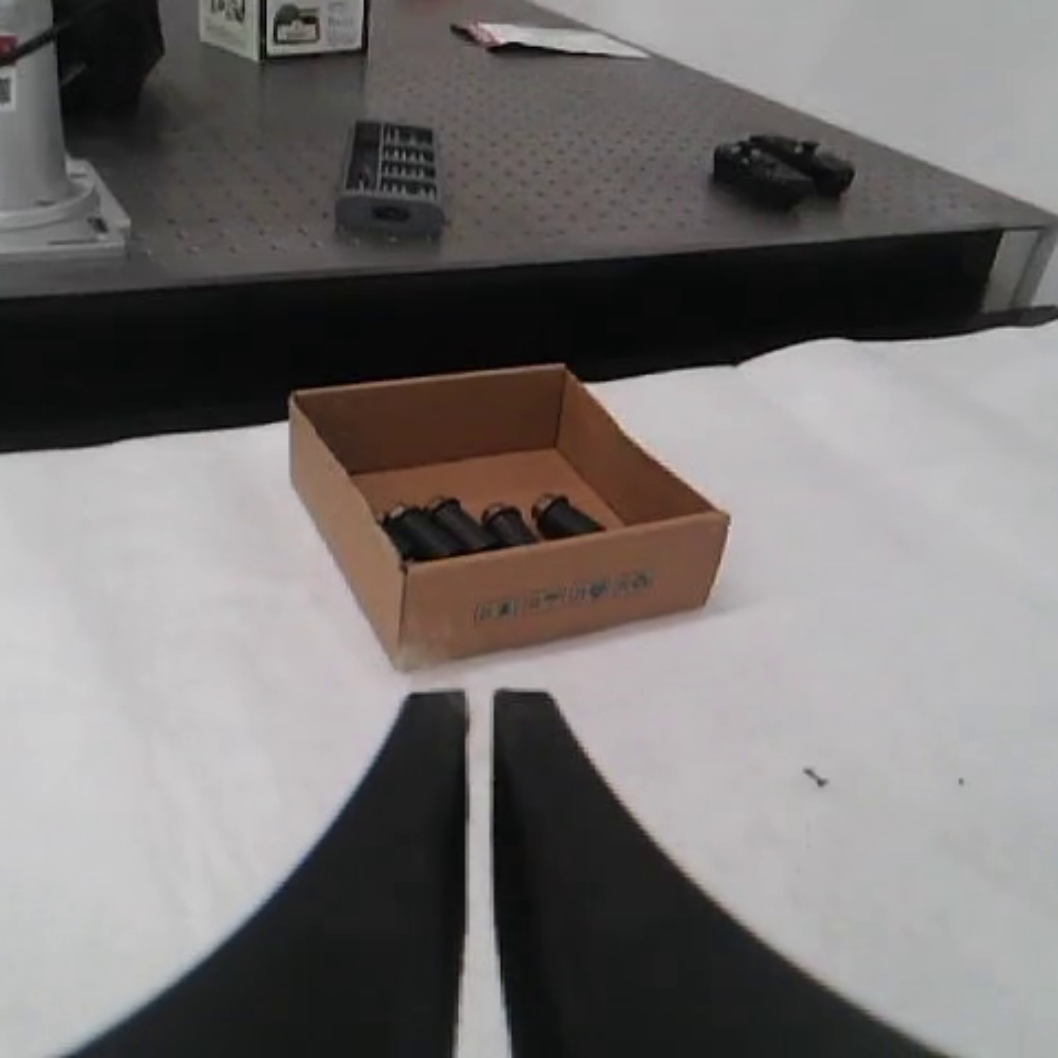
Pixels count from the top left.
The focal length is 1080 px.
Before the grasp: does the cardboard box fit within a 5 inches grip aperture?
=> nope
